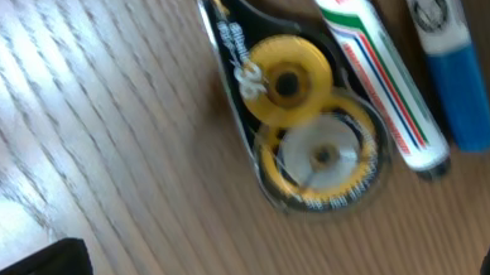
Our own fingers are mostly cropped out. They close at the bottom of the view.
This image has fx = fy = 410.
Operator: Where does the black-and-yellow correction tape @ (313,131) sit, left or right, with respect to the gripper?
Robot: Confirmed: right.
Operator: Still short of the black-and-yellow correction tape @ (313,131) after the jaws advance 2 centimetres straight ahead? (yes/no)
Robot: Yes.
